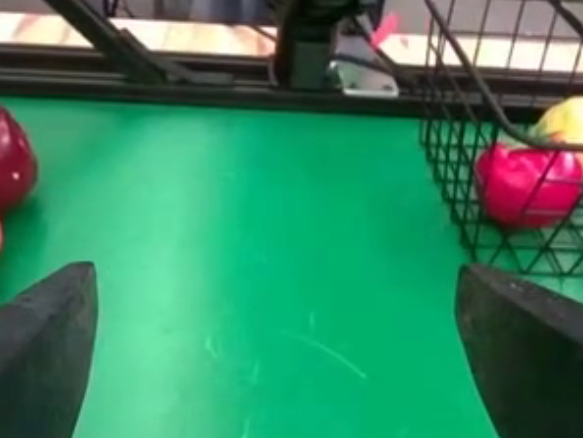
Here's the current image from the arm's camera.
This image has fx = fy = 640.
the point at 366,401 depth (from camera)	0.35 m
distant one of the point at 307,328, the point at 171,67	The point at 171,67
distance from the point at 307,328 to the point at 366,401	0.06 m
